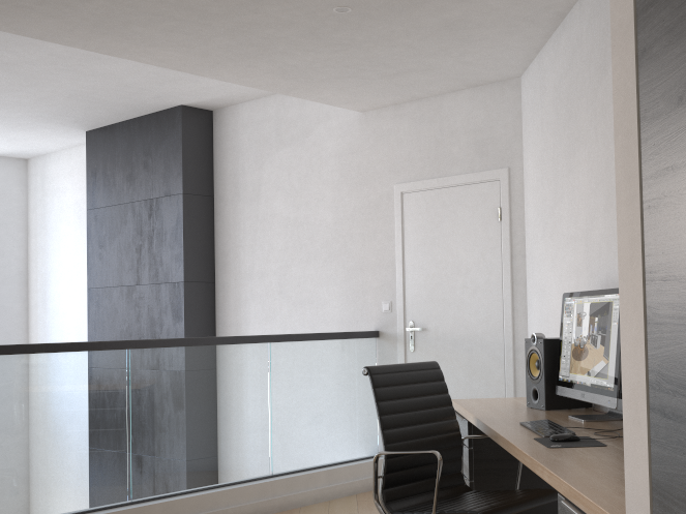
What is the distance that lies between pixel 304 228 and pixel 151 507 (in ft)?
8.93

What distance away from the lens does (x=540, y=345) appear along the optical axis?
4.15 m

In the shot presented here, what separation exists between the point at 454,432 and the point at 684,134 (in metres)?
2.64

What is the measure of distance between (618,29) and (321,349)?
4535 mm

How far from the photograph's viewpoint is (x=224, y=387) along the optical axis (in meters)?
5.59

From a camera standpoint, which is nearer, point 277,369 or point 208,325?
point 277,369

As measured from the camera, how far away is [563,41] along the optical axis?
4.68 metres

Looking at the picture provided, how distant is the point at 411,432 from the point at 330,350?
2.53m

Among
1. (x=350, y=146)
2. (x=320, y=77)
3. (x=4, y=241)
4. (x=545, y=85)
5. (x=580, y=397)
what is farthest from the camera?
(x=4, y=241)

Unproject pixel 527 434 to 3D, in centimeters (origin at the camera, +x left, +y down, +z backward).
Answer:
(-67, 65, -330)

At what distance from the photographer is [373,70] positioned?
564cm

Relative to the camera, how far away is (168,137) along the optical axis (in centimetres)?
791

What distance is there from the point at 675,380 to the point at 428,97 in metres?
4.95

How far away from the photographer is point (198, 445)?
17.8 feet

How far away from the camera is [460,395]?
6028 millimetres

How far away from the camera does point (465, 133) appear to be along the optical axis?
6086 mm

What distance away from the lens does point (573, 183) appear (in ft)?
14.8

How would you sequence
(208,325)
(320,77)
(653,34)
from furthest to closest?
(208,325), (320,77), (653,34)

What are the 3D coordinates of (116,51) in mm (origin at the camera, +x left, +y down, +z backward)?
(1248, -1138, -5230)

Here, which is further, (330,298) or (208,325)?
(208,325)

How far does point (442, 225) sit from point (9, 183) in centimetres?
581

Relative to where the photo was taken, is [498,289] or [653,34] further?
[498,289]

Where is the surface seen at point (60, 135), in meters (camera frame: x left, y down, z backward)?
(2.69, -1.15, -9.05)
